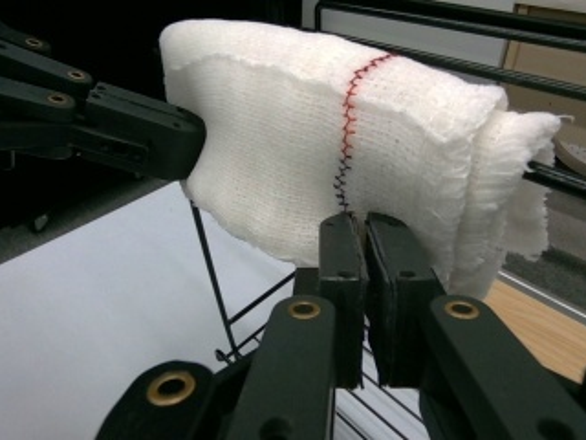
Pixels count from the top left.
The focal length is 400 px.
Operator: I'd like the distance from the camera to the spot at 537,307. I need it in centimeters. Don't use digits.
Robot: Thirty-eight centimetres.
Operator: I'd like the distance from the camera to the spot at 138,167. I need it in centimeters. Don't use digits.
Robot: Fourteen centimetres.
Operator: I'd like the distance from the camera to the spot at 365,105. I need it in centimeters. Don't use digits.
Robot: Eleven centimetres.
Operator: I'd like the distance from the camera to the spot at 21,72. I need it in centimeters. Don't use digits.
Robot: Fourteen centimetres.
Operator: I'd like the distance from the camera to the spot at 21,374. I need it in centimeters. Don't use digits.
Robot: Thirty-five centimetres.
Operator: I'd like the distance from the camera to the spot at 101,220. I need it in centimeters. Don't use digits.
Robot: Fifty-one centimetres.
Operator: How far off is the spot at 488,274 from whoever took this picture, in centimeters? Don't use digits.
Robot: Ten centimetres.
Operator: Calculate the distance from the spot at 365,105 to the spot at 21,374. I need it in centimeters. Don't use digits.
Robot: Thirty-nine centimetres.
